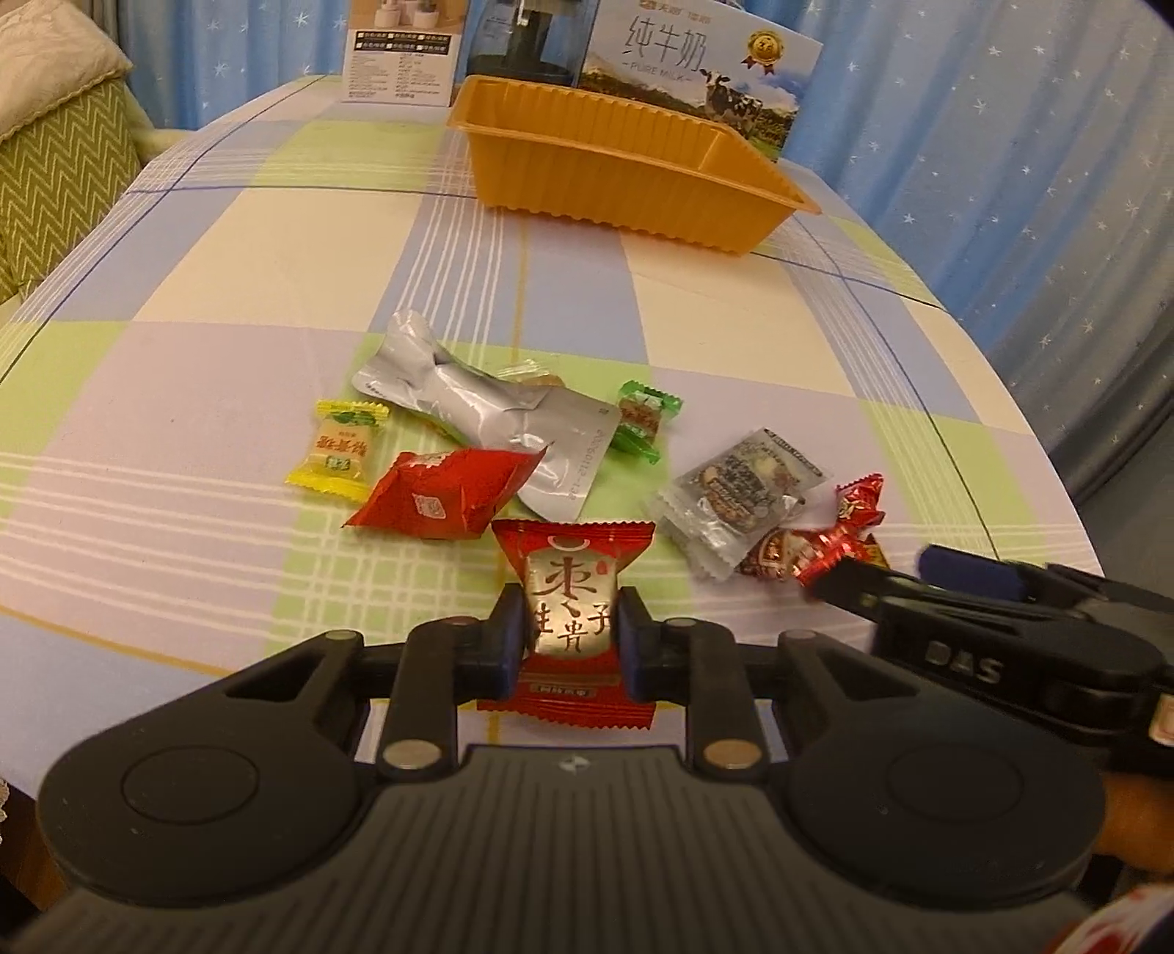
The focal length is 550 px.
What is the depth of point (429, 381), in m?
0.217
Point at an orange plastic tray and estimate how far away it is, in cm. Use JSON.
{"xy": [556, 150], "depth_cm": 30.7}
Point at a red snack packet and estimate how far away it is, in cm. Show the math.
Pixel: (430, 494)
Edges: (445, 453), (445, 539)
Size in the image = 539 - 453 = 86 px
Real size: about 2.9 cm
Distance from the camera = focal length * real size / size in the image = 550 * 2.9 / 86 = 18.5 cm
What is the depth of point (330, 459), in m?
0.191
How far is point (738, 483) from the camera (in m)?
0.216
